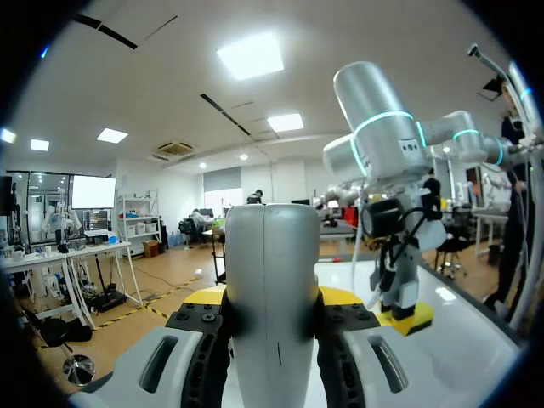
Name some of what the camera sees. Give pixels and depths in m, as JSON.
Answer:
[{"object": "silver-grey probe", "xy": [270, 290], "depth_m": 0.074}]

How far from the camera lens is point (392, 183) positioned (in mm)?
184

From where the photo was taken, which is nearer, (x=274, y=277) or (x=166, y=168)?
(x=274, y=277)

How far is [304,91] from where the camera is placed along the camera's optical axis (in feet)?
7.15

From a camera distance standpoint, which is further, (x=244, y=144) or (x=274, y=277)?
(x=244, y=144)

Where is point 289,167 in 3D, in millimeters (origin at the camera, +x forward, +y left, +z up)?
(4927, -363, 1189)

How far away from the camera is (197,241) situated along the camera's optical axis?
4902 millimetres

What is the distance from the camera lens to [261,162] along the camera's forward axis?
201.93 inches

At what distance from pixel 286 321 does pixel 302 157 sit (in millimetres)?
5089

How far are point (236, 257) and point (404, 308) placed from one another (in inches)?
7.76

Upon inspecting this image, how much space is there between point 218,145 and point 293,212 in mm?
4531

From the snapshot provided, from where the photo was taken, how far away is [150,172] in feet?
13.48

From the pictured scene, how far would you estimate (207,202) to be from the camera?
552.6 centimetres

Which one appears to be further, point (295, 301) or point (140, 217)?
point (140, 217)

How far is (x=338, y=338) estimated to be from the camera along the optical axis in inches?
2.17

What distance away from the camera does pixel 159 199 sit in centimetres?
437.1

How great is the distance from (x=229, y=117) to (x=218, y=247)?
309.0 cm

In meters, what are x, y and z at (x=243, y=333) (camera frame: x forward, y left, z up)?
(0.076, 0.017, -0.064)
